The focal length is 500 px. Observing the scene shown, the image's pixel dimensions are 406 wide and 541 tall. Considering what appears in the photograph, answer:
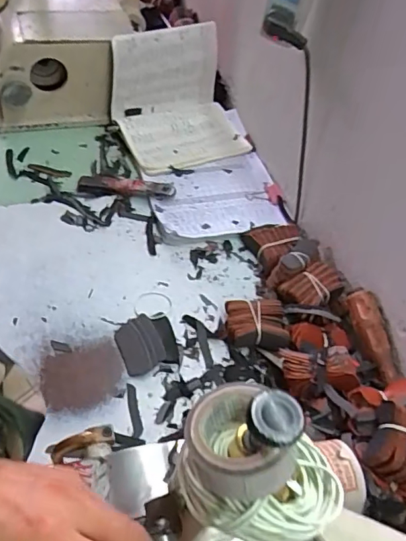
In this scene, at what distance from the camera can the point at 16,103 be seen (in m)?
0.828

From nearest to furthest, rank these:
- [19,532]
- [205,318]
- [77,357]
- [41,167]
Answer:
[19,532]
[77,357]
[205,318]
[41,167]

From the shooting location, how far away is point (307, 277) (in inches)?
25.74

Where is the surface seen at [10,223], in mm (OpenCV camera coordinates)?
(-275, -67, 700)

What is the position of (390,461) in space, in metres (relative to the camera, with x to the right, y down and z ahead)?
(0.172, 0.176, 0.458)

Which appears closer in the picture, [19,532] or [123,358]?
[19,532]

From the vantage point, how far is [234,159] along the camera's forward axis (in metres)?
0.839

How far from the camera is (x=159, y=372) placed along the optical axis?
595 millimetres

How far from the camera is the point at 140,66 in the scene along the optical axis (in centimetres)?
81.6

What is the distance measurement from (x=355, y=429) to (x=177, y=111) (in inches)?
24.13

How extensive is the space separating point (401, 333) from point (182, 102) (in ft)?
1.822

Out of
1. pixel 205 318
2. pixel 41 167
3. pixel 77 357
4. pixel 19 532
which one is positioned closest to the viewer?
pixel 19 532

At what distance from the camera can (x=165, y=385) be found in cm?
59.0

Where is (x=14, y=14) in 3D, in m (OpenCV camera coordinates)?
(-0.282, -0.382, 0.749)

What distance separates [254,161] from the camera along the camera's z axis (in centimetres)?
85.4

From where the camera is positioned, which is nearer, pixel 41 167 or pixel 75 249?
pixel 75 249

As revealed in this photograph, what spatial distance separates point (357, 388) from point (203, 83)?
1.961ft

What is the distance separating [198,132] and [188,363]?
0.446 meters

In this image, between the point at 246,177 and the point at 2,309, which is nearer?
the point at 2,309

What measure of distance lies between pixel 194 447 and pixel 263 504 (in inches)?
1.53

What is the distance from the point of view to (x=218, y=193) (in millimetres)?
787

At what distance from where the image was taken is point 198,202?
0.770 meters

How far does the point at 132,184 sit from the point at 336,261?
0.320 metres
